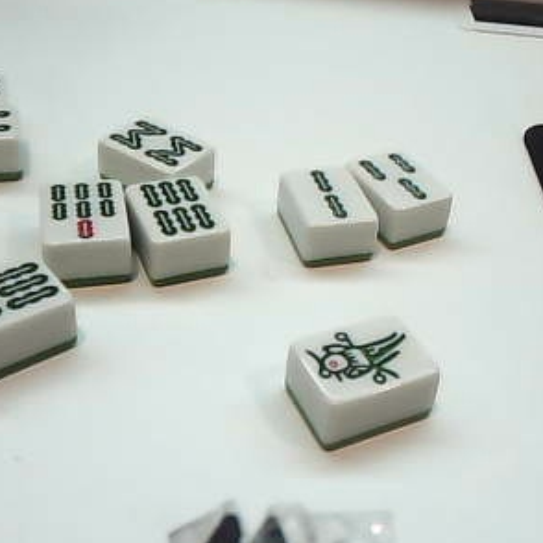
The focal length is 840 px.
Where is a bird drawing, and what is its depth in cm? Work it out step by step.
Position in the image: (338, 362)
Endpoints: (313, 358), (396, 358)
Apparent size = 396 - 313 = 83 px
Actual size: about 2.8 cm
Distance from the camera = focal length * actual size / apparent size = 840 * 2.8 / 83 = 28.3 cm
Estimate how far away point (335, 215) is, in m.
0.35
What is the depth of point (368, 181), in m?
0.37
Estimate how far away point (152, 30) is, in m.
0.54
